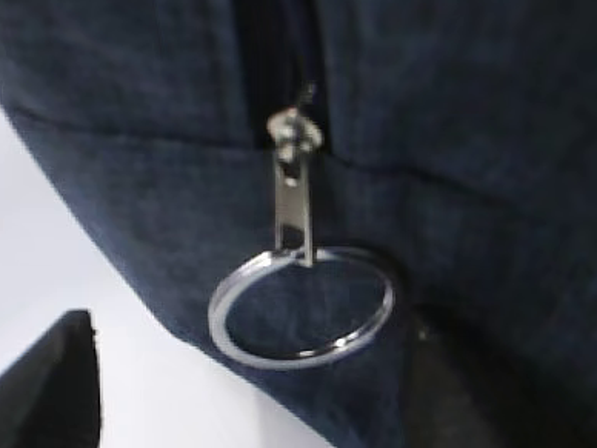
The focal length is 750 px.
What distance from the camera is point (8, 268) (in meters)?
0.21

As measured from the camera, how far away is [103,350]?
19.0cm

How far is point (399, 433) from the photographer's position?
5.49 inches

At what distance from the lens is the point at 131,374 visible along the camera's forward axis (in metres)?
0.18

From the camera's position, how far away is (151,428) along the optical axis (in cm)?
17.6

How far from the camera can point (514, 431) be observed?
86mm

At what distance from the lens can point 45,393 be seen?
0.09m

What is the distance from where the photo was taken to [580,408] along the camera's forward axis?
113 mm

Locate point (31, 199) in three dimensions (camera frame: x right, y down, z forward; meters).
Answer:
(-0.081, -0.007, 0.226)

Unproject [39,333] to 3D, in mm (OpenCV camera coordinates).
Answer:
(-68, 29, 197)

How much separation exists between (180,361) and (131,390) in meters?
0.01

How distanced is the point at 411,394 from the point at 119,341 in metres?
0.10

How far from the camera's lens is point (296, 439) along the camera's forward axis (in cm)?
16.8

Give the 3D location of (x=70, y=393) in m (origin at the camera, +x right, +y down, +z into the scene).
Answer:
(-0.030, 0.023, 0.100)
